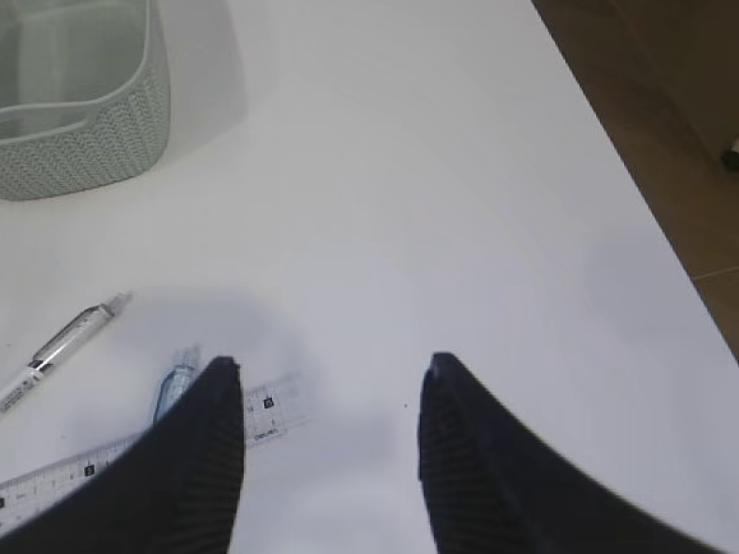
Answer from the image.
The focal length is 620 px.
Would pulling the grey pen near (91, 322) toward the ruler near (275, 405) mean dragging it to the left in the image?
No.
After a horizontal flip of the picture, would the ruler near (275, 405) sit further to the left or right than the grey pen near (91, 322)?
Left.
